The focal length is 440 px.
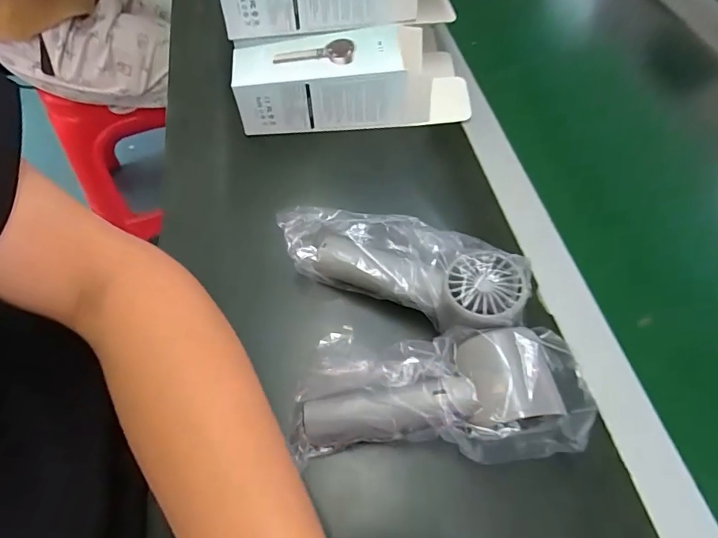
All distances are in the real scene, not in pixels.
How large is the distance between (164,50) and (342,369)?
84.9cm

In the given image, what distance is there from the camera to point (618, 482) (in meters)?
0.276

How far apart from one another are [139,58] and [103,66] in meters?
0.070

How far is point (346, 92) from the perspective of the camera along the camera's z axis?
423mm

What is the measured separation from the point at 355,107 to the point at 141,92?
628 mm

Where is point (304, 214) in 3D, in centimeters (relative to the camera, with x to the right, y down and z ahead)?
(-4.2, -4.2, 33.9)

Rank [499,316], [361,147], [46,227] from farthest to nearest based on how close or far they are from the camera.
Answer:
[361,147]
[499,316]
[46,227]

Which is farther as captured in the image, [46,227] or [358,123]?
[358,123]

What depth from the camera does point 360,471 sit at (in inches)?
12.21

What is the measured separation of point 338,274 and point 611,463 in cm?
22.3

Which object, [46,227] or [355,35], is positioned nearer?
[46,227]

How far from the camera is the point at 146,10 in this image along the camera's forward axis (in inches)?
36.76

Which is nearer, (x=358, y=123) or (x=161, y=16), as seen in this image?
(x=358, y=123)

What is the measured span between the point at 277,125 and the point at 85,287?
0.286 meters

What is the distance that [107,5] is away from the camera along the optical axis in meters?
0.889

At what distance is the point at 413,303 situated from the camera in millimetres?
323

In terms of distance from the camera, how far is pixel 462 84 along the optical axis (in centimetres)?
46.6

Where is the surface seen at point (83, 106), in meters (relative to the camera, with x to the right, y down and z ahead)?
(-0.569, -0.335, 0.911)

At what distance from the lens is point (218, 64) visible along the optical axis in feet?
1.574

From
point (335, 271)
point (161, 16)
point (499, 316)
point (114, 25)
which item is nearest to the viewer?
point (499, 316)

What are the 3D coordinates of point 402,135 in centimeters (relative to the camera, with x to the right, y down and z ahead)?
(4.7, -14.2, 46.9)

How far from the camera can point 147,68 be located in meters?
0.853

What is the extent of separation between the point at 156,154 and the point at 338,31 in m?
1.275
